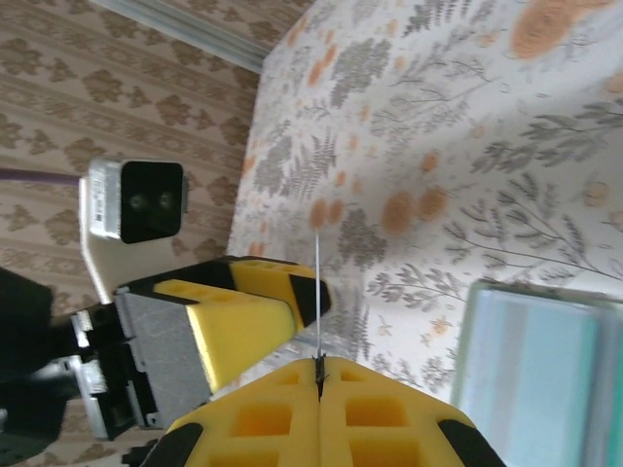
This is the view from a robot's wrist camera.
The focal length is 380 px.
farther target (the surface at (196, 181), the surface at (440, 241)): surface at (196, 181)
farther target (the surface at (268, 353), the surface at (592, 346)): surface at (592, 346)
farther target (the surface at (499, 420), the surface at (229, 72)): surface at (229, 72)
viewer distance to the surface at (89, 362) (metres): 0.167
